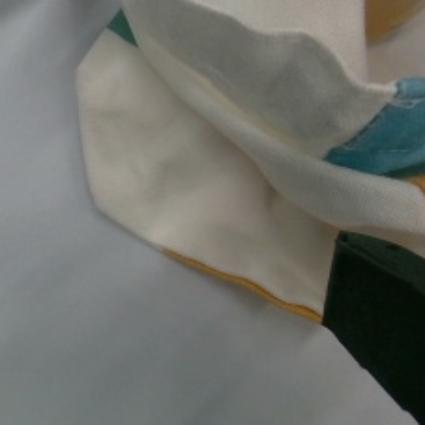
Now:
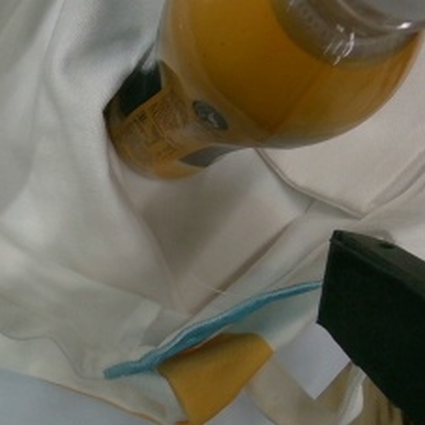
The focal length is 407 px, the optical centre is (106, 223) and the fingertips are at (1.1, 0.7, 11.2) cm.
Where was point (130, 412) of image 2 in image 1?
[282, 307]
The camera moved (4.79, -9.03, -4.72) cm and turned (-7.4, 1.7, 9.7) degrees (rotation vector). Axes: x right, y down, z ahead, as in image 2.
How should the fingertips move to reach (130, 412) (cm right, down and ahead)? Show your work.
Same point in image 1: (282, 307)
Lens distortion: small
With the camera's turn undone = (282, 307) rotated by (7.4, -1.7, -9.7) degrees = (273, 224)
Parallax in y = 224 - 412 = -188 px
Pixels from centre = 224 - 223 = 1 px
Depth = (focal length * move down - pixels from centre * move ahead) / parallax = (407 * (-9.03) - 1 * (-4.72)) / (-188) = (-3675.21 - (-4.72)) / (-188) = -3670.49 / (-188) = 19.5 cm
Right of the camera = (x - centre x) * depth / focal length = (130 - 106) * 19.5 / 407 = 1.1 cm
Down from the camera = (y - centre y) * depth / focal length = (412 - 223) * 19.5 / 407 = 9.1 cm
Offset = (right, down, depth) - fingertips = (1.1, 9.1, 19.5) - (1.1, 0.7, 11.2) = (0.0, 8.4, 8.3) cm
If I closed now, would that point be between the fingertips? no
